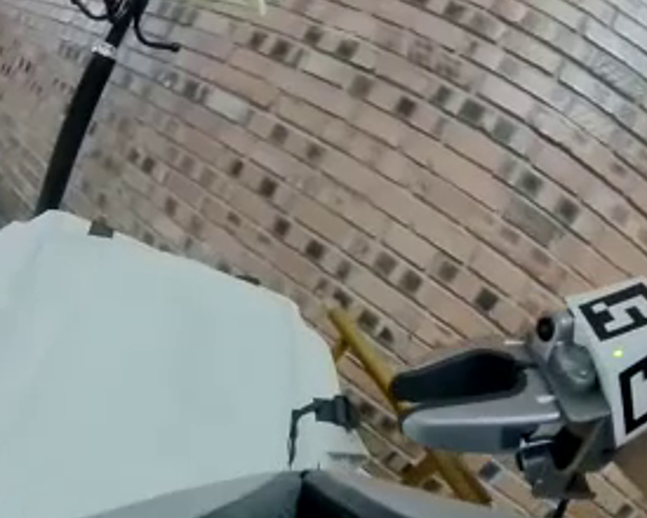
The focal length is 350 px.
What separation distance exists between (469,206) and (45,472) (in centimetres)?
74.9

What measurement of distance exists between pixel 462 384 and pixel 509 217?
0.536 m

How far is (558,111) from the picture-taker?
2.079ft

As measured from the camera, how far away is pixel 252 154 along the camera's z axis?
2.727 ft

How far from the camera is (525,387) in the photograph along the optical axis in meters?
0.207

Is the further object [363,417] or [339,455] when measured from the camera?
[363,417]

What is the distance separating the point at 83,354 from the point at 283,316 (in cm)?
20.9

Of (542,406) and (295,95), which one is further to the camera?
(295,95)

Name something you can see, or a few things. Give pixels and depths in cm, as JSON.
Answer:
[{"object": "backpack", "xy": [116, 394], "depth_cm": 21.9}]

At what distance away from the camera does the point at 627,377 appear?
0.158 m

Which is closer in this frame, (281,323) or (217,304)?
(217,304)

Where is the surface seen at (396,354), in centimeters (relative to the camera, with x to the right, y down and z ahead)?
(16.1, 20.6, 75.2)

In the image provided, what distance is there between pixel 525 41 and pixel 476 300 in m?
0.552

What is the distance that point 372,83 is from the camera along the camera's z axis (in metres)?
0.740

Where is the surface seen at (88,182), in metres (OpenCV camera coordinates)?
(-0.752, -0.264, 1.017)

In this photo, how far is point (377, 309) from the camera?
762 mm

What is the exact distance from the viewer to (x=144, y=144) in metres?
0.933

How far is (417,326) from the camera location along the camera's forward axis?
0.737 meters
